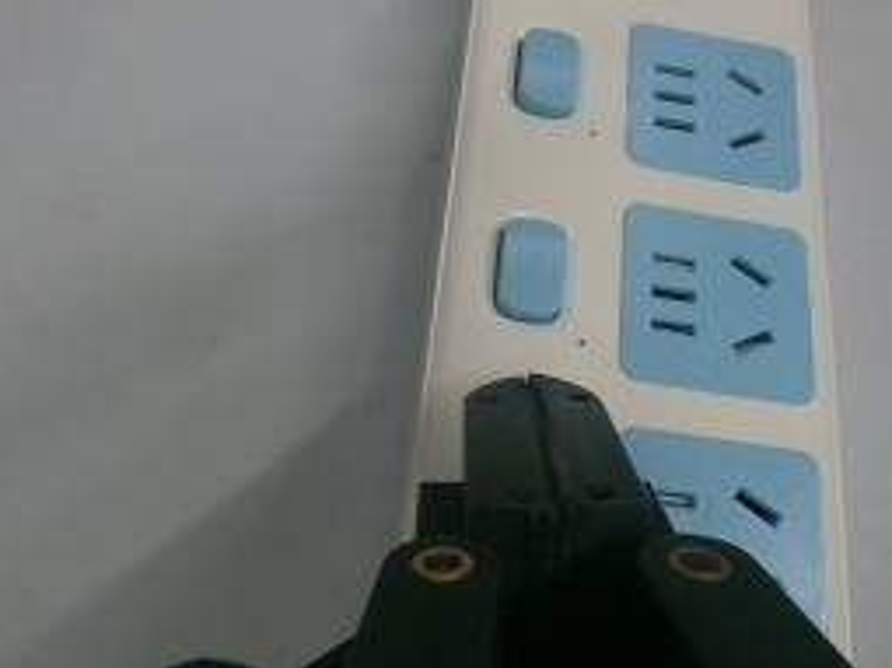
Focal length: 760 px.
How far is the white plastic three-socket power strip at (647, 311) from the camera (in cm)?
14.0
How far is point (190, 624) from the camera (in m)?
0.135
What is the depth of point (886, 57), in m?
0.197
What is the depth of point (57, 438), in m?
0.142
